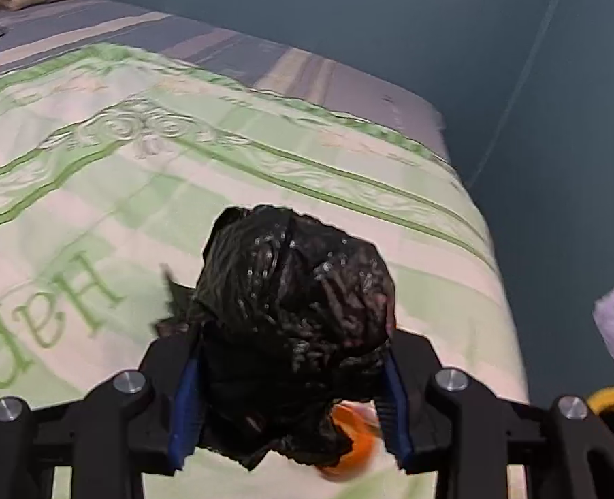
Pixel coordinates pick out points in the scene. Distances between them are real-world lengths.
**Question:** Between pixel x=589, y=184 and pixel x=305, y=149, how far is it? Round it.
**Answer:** 0.78 m

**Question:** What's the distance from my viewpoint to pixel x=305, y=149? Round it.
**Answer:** 0.70 m

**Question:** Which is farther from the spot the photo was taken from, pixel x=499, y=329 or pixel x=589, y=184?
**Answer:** Pixel x=589, y=184

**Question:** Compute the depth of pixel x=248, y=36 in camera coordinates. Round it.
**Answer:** 1.60 m

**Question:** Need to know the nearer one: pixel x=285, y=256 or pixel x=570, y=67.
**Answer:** Pixel x=285, y=256

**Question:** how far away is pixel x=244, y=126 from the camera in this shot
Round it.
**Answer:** 0.72 m

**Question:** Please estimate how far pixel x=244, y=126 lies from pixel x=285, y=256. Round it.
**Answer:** 0.68 m

